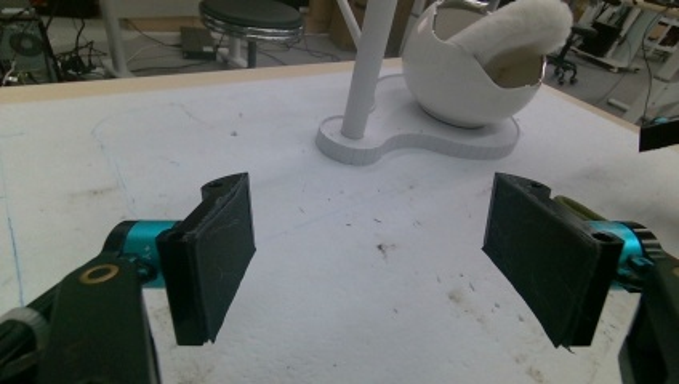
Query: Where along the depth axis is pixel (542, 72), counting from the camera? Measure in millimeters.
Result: Around 324 millimeters
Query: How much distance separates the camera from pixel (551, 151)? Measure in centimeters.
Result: Around 37.9 centimeters
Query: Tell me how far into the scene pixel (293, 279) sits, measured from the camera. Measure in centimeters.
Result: Around 18.7 centimeters
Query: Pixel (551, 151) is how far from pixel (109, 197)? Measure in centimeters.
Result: Around 41.2 centimeters
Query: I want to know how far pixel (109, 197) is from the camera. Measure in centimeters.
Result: Around 20.7 centimeters
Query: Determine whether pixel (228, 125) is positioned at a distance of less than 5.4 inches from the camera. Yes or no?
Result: No
